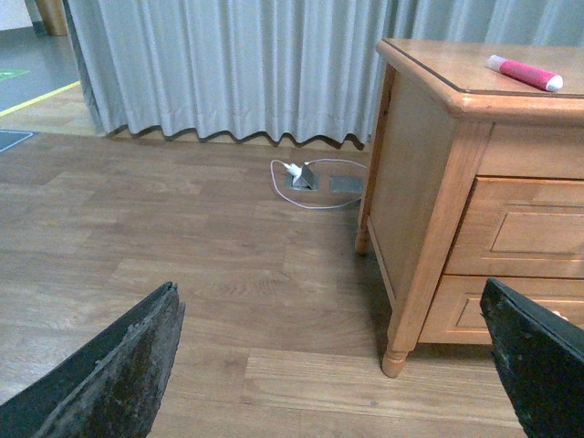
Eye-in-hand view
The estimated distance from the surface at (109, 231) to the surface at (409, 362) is 84 cm.
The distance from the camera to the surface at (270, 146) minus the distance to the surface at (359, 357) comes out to 86 cm.
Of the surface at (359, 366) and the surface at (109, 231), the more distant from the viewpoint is the surface at (109, 231).
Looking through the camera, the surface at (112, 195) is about 117 cm away.
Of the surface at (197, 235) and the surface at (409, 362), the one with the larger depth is the surface at (197, 235).
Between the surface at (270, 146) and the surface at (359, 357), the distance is 107 cm.
